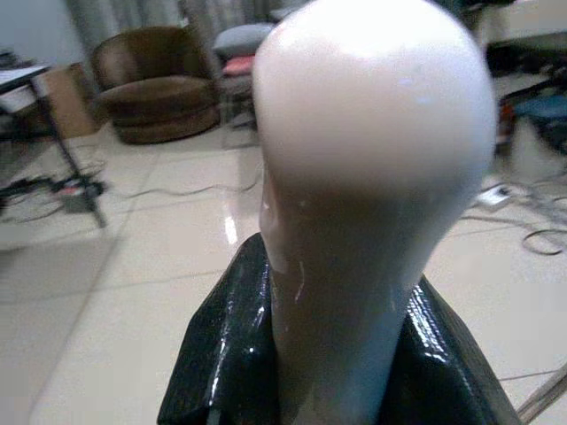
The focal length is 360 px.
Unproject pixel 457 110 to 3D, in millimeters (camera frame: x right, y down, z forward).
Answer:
(26, -15, 54)

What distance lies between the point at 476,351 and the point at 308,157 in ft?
0.183

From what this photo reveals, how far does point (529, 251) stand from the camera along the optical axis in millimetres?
1065

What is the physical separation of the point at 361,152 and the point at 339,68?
0.042ft

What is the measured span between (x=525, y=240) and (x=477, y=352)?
4.079ft

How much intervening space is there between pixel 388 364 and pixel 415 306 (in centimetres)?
1.3

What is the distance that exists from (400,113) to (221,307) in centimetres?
4.3

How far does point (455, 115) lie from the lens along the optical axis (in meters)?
0.054

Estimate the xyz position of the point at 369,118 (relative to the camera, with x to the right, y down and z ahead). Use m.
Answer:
(0.012, -0.014, 0.052)

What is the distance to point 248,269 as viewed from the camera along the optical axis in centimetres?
6.7

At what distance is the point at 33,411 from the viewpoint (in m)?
0.851

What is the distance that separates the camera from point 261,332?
59 millimetres

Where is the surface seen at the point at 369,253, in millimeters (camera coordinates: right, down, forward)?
(14, 7, 59)

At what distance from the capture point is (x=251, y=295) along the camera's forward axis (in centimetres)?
6.2

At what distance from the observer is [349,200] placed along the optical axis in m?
0.053

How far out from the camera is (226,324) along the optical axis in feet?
0.198

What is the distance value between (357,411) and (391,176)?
0.038 m

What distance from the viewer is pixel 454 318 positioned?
0.256ft
